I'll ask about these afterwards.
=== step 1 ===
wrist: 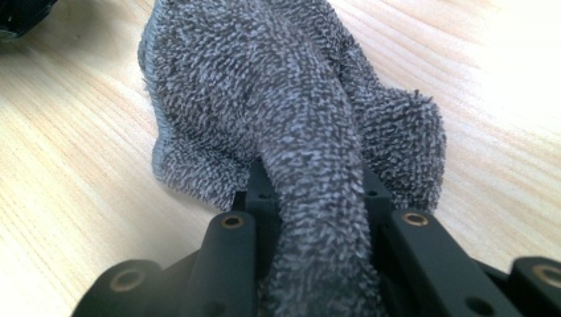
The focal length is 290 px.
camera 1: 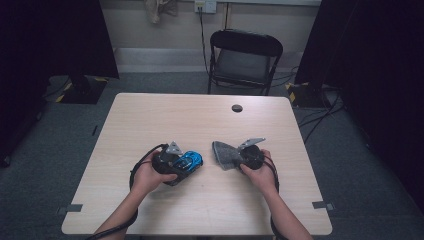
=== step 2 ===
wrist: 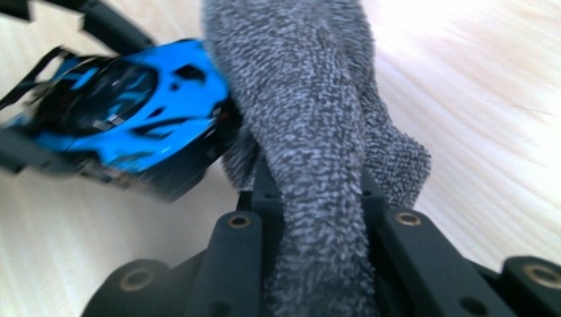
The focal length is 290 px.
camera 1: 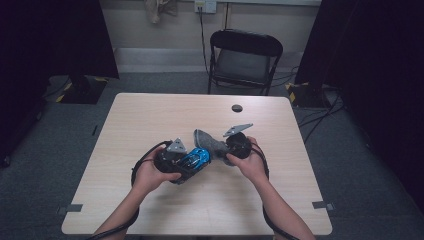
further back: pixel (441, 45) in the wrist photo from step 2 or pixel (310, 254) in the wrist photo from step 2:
Pixel (441, 45) in the wrist photo from step 2
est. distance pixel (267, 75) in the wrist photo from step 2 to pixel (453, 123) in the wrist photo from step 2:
6 in
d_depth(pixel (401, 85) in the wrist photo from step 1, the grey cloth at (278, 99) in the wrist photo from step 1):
2 in
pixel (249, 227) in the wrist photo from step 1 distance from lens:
3 in
